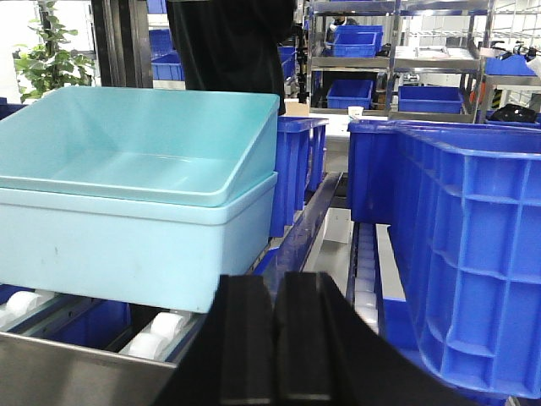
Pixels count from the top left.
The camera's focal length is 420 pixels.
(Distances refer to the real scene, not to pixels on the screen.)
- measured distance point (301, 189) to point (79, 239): 366 mm
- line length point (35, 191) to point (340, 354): 375 mm
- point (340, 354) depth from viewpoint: 80 mm
